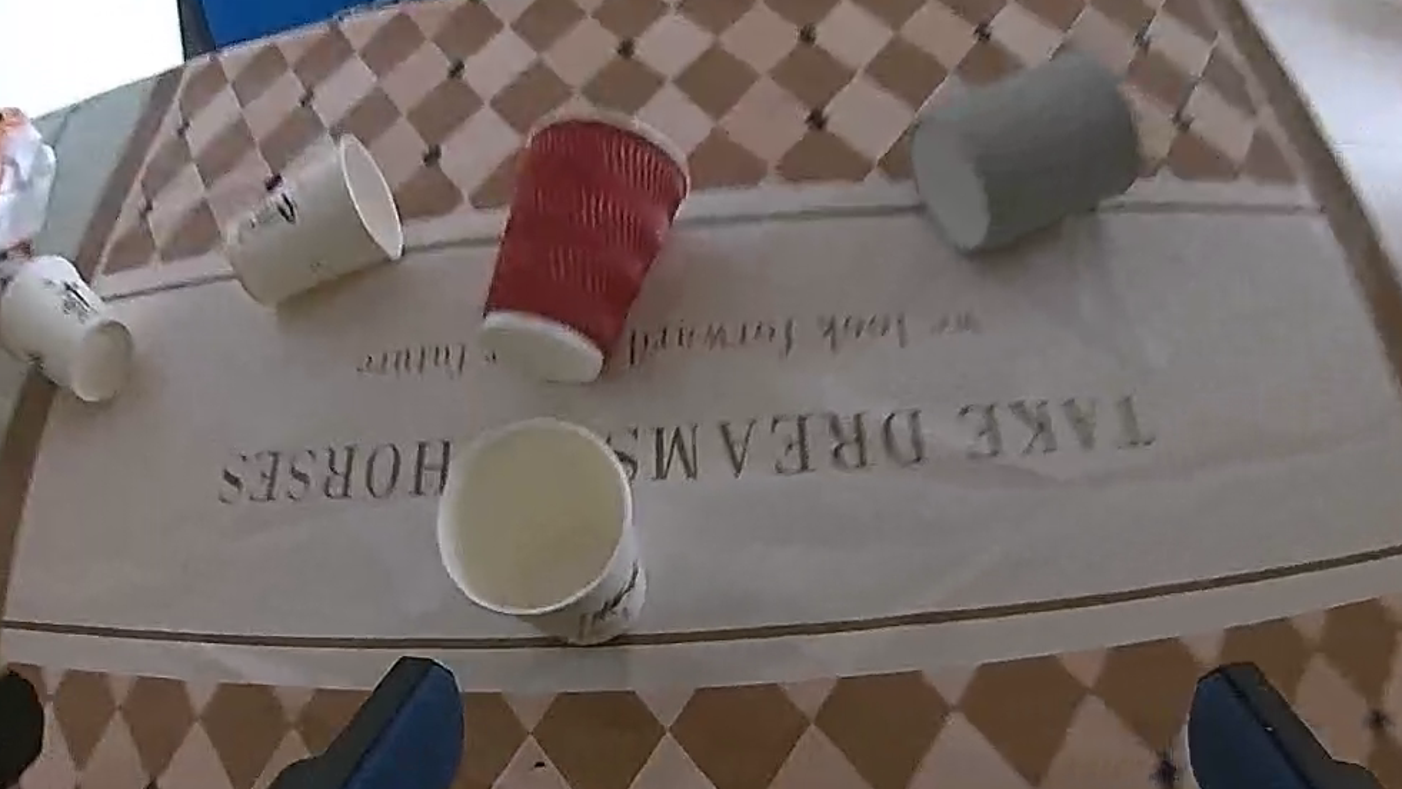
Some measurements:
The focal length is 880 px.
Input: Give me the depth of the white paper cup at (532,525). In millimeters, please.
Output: 316 millimeters
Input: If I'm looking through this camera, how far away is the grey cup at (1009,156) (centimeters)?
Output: 41 centimeters
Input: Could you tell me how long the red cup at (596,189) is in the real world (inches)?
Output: 5 inches
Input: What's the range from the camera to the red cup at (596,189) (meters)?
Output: 0.39 meters
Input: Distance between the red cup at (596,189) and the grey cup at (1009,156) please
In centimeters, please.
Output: 20 centimeters
